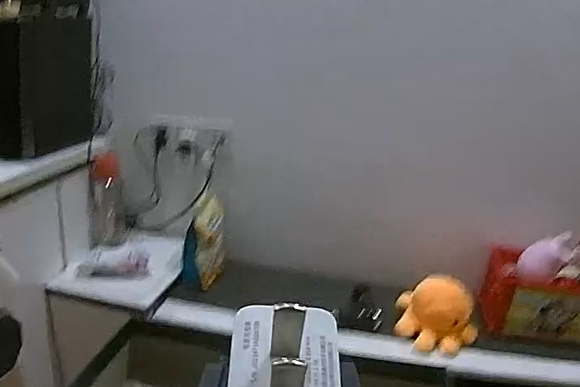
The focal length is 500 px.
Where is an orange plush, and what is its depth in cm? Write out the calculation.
Location: (437, 311)
Edge pixels: (434, 347), (441, 275)
Size in the image = √((441 - 434)² + (347 - 275)²) = 72 px
True size ≈ 16.2 cm
Distance = focal length · true size / size in the image = 500 · 16.2 / 72 = 112.5 cm
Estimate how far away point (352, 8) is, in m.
1.14
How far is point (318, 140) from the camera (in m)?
1.28
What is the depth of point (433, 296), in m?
1.07
